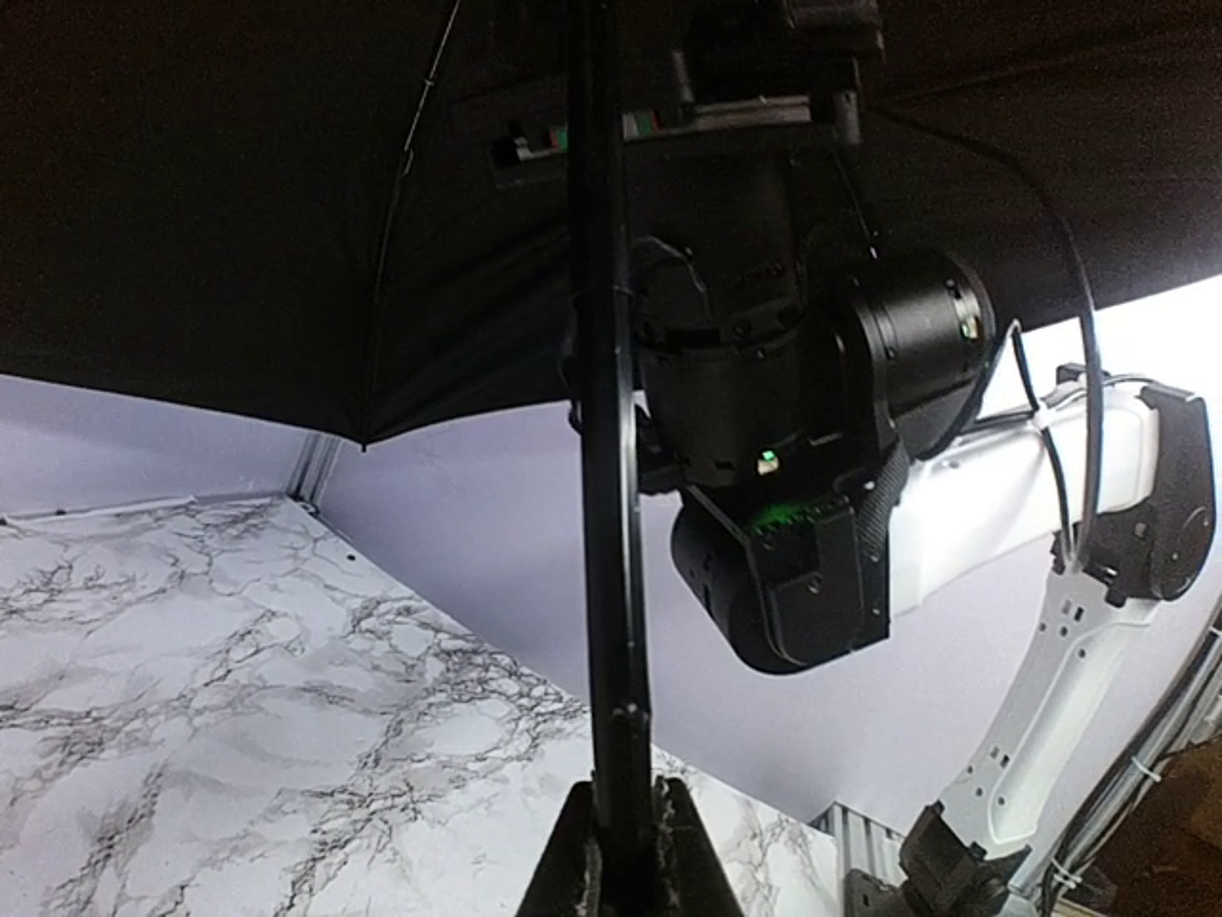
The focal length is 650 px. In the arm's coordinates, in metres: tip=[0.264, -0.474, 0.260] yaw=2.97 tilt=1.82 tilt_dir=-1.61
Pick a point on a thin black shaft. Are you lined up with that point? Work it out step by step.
Thin black shaft: pixel (596, 128)
Where the gripper would land if it went straight down: below the picture
Gap right in the picture ≈ -0.048 m
Gap up in the picture ≈ -0.001 m
Picture right, in the arm's axes = (cos(yaw), sin(yaw)) = (cos(2.97), sin(2.97)) = (-0.985, 0.171)
Picture up, in the arm's axes = (-sin(yaw), cos(yaw)) = (-0.171, -0.985)
Move = gap right * picture right + gap up * picture up = -0.048 * (-0.985, 0.171) + (-0.001) * (-0.171, -0.985) = (0.047, -0.007) m
New position = tip + move = (0.264, -0.474) + (0.047, -0.007) = (0.311, -0.481) m
Length of the move = sqrt(0.047^2 + (-0.007)^2) = 0.048 m
Lined up (within 0.02 m)? 0.048 >= 0.02, so no
